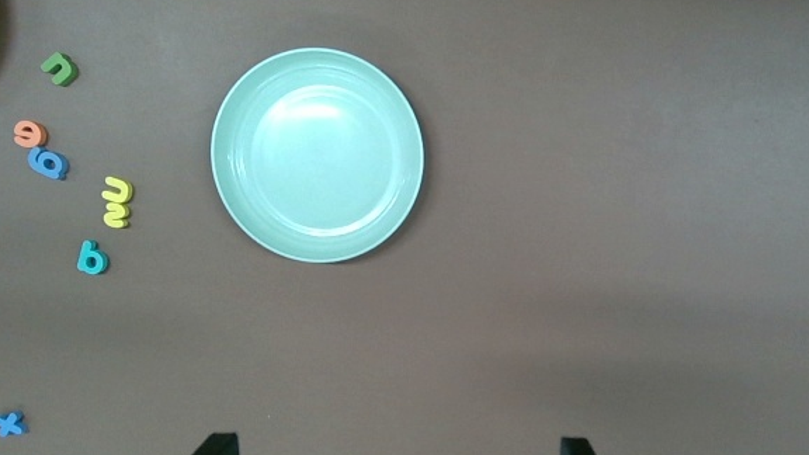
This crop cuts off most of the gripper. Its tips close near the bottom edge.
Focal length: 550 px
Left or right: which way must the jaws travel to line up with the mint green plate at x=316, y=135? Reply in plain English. Horizontally, the mint green plate at x=316, y=135 is offset from the gripper to the left.
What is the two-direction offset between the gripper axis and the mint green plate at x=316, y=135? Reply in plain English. To center the mint green plate at x=316, y=135 on the tool axis, the gripper moves 10.5cm left and 12.8cm up.
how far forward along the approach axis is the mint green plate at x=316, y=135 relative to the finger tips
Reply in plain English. The forward distance from the fingertips along the gripper's axis to the mint green plate at x=316, y=135 is 37.9cm.
